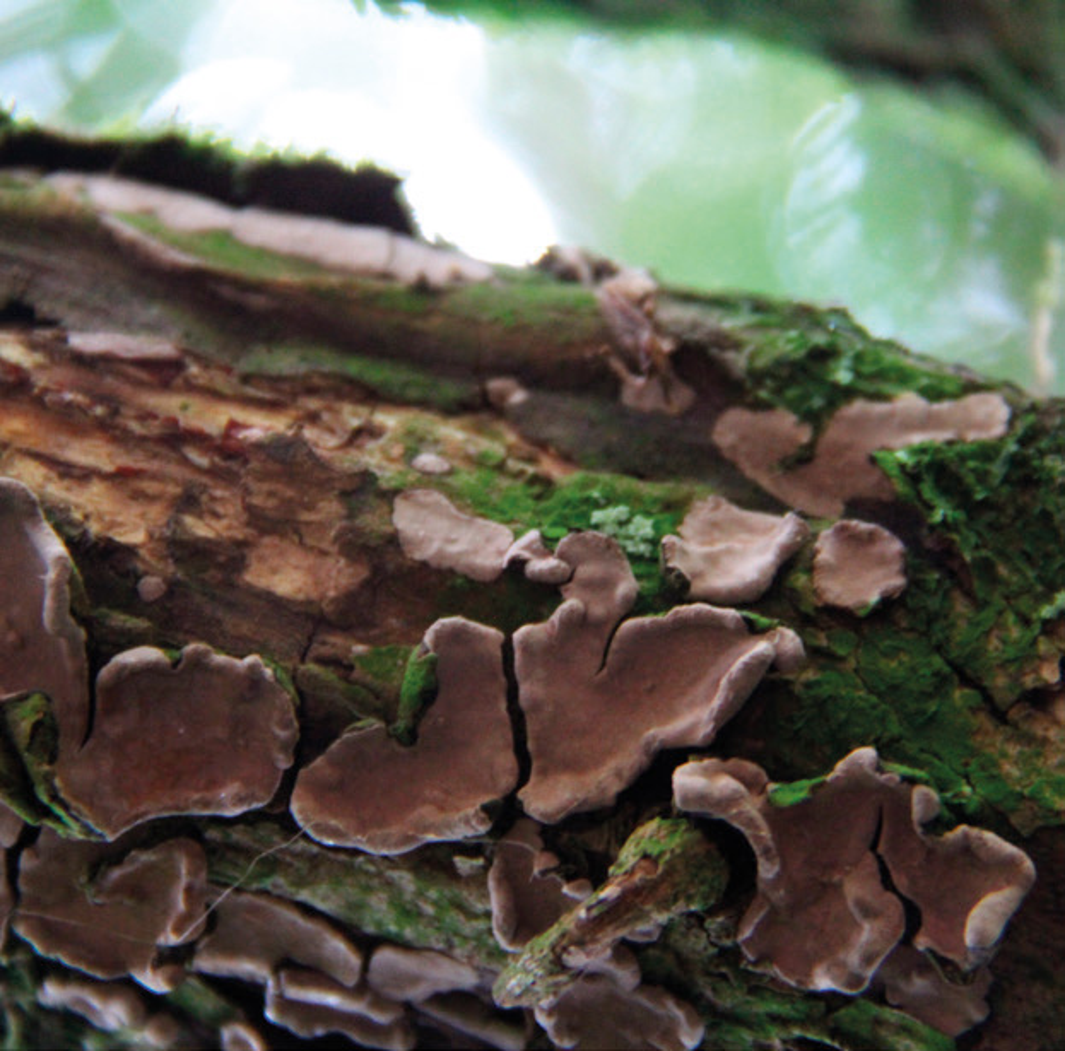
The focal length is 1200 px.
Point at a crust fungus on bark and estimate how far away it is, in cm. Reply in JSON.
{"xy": [274, 231], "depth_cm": 13.0}
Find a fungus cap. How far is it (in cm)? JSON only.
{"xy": [845, 872], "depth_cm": 9.1}
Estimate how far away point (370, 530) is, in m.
0.10
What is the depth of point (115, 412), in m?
0.11
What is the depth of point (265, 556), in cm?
10.4
